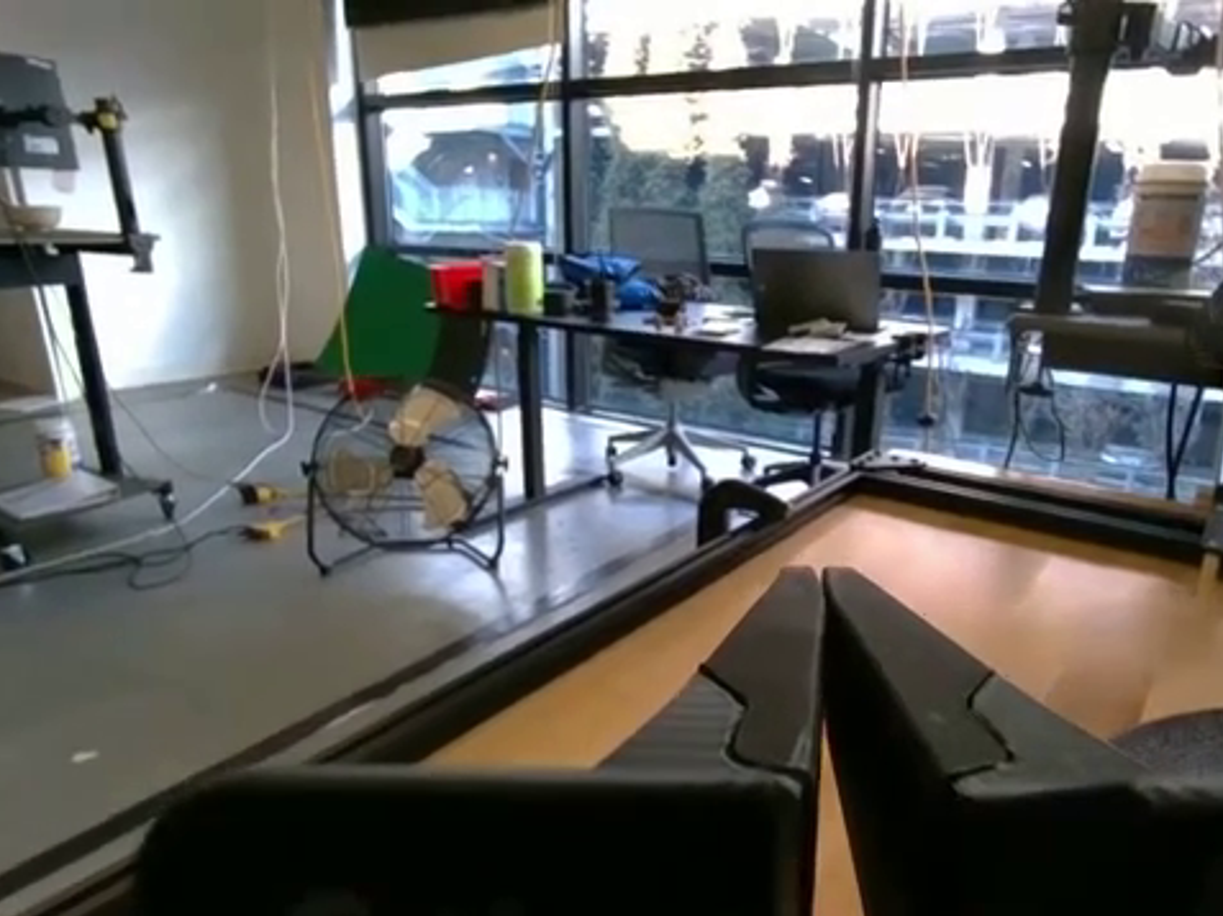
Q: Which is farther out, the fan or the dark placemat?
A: the fan
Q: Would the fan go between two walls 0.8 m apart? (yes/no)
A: yes
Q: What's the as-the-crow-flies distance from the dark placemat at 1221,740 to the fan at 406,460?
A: 2.28 m
